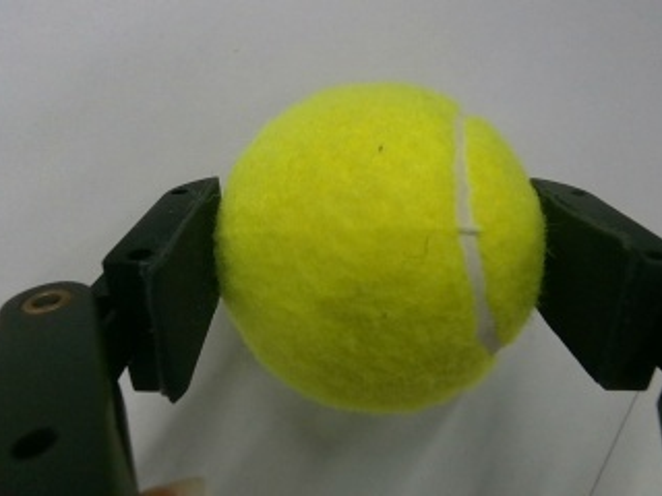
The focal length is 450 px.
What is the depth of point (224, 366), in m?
0.115
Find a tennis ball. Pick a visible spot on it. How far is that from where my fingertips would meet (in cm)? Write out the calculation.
Where the fingertips would meet: at (363, 228), depth ~ 10.8 cm
Tennis ball: at (379, 249), depth ~ 5.9 cm
Ahead = object depth - fingertip depth = 5.9 - 10.8 = -4.9 cm
Right of the fingertips ~ 0.0 cm
Down from the fingertips ~ 0.5 cm
Straight-line distance = sqrt(ahead**2 + right**2 + down**2) = sqrt((-4.9)**2 + 0.0**2 + 0.5**2) = 4.9 cm
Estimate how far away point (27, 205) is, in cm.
12.3
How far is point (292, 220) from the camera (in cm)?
6.3
